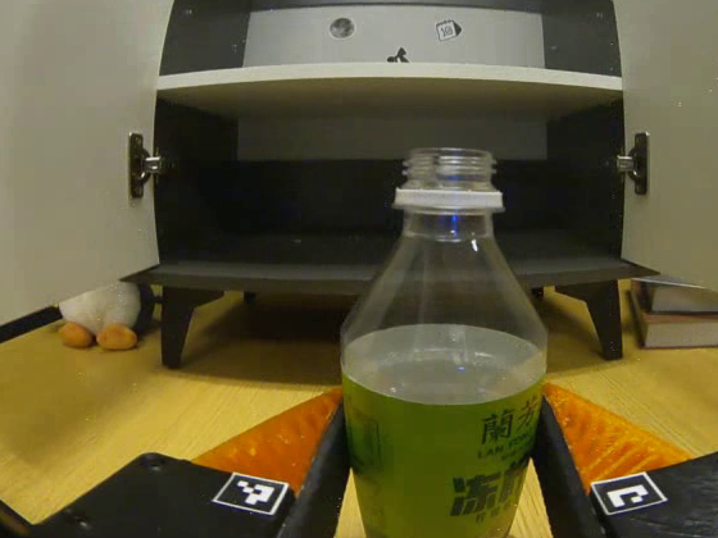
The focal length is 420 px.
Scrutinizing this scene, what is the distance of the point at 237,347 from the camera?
1.538 feet

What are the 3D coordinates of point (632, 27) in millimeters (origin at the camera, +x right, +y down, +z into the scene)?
(237, -244, 250)

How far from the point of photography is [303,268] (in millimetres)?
377

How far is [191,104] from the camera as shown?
0.378 meters

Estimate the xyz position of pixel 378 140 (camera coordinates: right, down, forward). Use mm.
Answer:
(23, -195, 535)

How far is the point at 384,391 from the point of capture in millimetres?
95

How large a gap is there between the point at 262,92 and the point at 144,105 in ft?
0.386

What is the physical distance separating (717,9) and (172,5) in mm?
462

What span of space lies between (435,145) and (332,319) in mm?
301

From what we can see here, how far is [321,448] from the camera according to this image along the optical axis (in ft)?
0.341

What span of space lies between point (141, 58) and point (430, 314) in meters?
0.338

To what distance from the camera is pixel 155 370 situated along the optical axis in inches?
15.87

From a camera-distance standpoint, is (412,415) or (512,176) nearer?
(412,415)

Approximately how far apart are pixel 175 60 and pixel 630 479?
0.462 meters

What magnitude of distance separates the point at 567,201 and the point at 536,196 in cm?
7.5

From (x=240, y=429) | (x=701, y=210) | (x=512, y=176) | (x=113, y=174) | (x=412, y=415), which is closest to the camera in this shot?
(x=412, y=415)

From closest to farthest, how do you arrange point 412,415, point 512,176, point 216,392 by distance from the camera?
point 412,415
point 216,392
point 512,176

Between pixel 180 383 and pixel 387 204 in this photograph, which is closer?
pixel 180 383

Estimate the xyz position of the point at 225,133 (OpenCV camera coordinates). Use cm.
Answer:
(-18.5, -19.0, 50.2)

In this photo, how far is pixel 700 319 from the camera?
0.355 meters

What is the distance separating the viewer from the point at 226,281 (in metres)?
0.350

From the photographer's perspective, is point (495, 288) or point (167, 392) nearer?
point (495, 288)

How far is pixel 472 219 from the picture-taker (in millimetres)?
97
